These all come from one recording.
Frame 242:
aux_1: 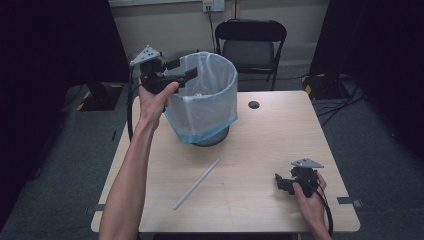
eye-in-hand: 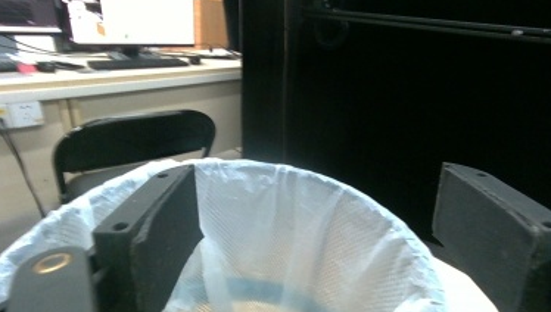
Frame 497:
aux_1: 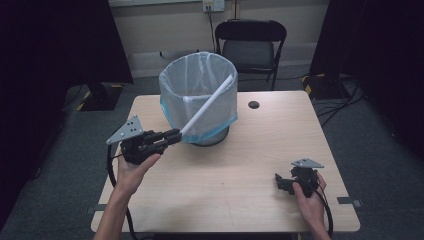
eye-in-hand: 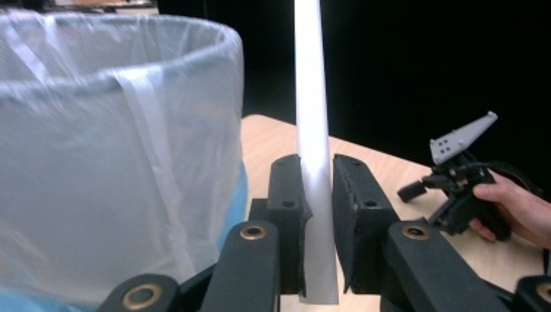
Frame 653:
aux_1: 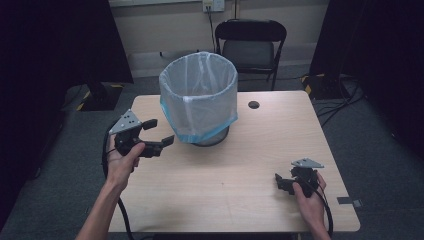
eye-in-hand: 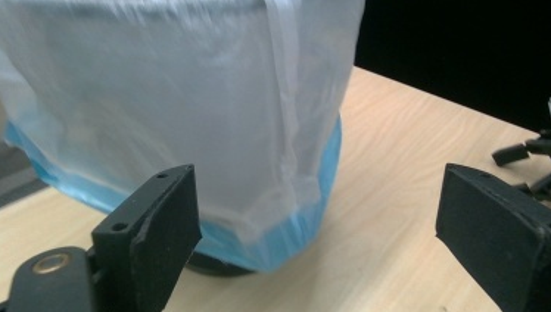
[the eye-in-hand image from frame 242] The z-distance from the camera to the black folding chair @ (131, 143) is 0.909 m.
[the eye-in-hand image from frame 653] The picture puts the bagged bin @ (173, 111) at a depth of 0.164 m.
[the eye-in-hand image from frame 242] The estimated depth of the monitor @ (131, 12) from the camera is 1.610 m.
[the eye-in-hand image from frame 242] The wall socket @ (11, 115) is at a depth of 1.128 m.
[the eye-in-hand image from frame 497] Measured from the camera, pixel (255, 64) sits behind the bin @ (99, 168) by 1.353 m.
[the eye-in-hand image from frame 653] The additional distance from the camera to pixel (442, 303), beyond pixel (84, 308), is 0.250 m.
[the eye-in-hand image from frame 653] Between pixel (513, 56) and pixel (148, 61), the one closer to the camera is pixel (148, 61).
